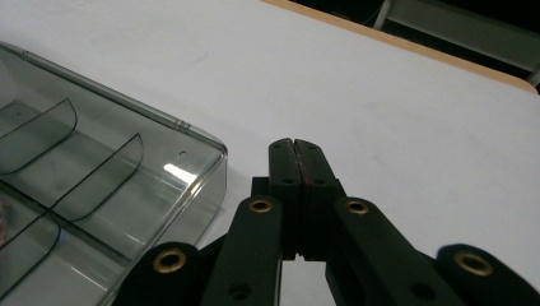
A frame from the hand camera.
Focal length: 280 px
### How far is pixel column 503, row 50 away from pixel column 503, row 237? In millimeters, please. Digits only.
1515

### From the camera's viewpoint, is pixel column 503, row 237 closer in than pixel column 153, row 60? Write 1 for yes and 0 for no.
1

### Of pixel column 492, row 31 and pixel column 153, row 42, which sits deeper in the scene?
pixel column 492, row 31

